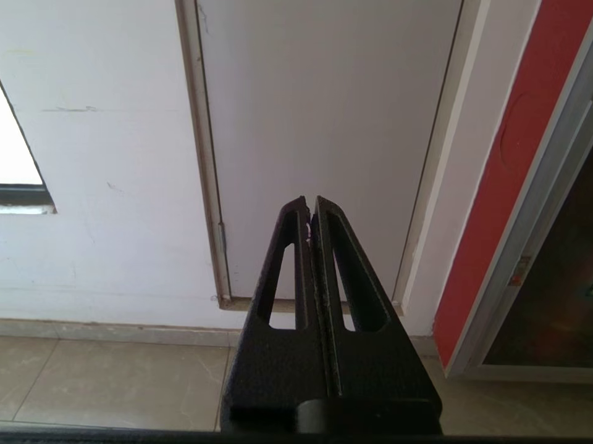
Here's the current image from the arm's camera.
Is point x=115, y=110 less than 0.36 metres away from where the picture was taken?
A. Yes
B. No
B
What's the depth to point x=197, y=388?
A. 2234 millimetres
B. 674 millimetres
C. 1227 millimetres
C
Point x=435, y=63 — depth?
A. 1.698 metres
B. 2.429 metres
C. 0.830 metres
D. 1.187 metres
C
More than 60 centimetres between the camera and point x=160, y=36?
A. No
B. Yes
B
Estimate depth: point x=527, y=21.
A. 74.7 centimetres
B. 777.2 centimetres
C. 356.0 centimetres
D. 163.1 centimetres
A
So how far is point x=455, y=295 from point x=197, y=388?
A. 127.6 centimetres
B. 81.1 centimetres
B
